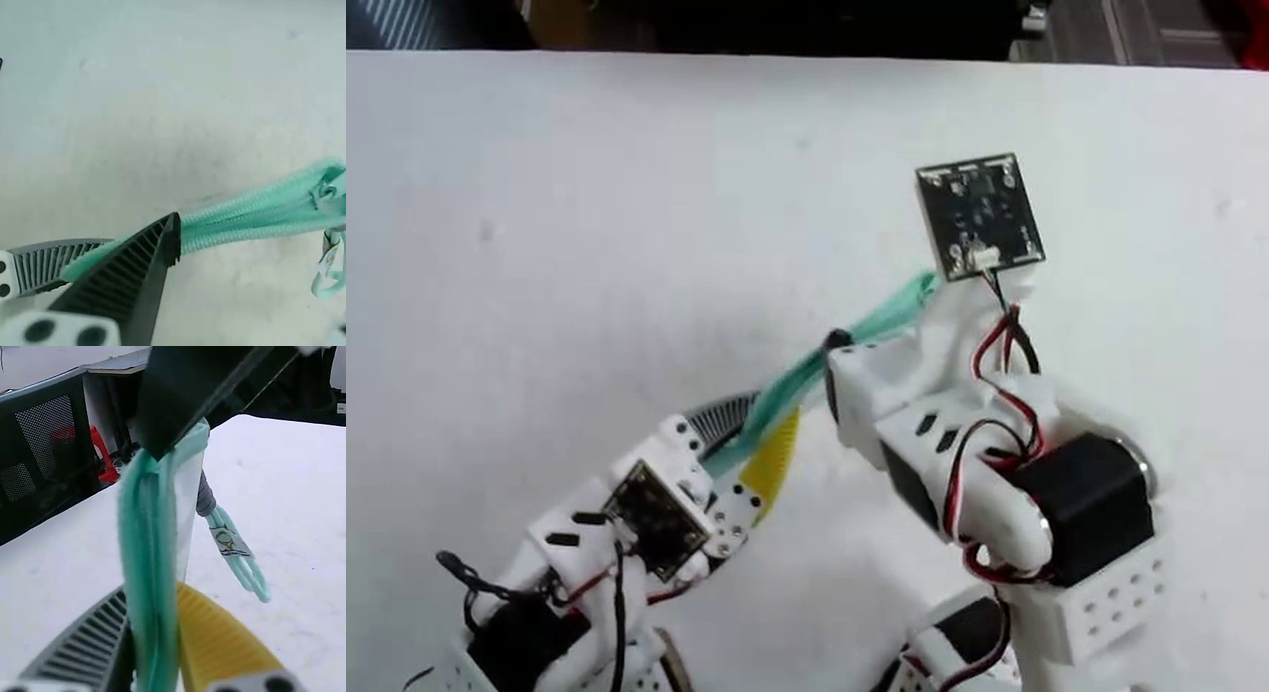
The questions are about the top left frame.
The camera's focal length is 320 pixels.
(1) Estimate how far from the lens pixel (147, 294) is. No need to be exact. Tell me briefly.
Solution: From the lens, pixel (147, 294) is about 10 centimetres away.
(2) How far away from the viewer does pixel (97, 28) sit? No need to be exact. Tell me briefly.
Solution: The estimated depth of pixel (97, 28) from the camera is 45 centimetres.
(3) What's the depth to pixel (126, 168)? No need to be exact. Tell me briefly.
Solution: Pixel (126, 168) lies at roughly 37 centimetres from the camera.
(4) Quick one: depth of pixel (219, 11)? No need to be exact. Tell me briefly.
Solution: The z-distance from the camera to pixel (219, 11) is 41 centimetres.
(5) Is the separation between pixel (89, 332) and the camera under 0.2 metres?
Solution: yes
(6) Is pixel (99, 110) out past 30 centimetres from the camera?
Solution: yes
